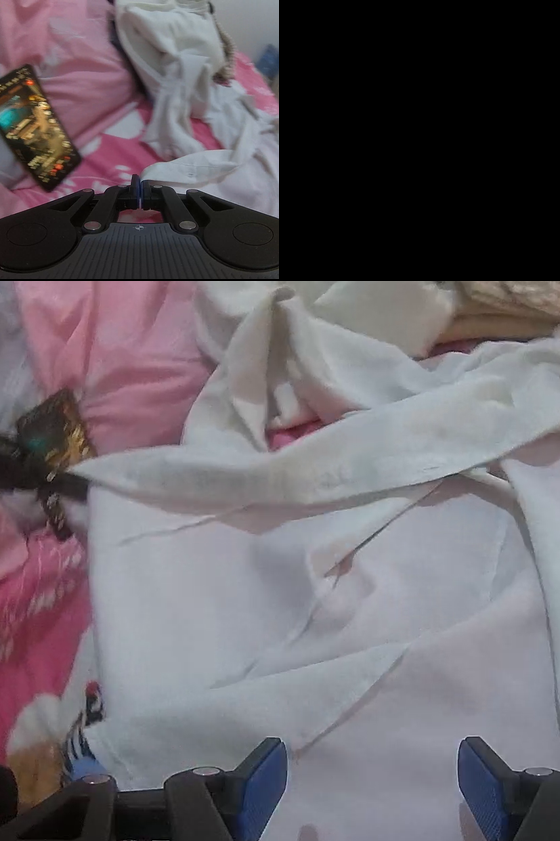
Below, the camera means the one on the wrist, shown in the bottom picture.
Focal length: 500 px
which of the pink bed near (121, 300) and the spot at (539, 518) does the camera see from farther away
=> the pink bed near (121, 300)
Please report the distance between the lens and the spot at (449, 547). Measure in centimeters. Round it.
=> about 24 centimeters
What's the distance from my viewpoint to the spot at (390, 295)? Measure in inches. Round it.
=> about 16 inches
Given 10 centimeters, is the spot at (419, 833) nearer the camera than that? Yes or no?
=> no
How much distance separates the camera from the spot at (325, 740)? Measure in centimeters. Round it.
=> about 18 centimeters
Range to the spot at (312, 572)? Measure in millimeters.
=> about 250 millimeters
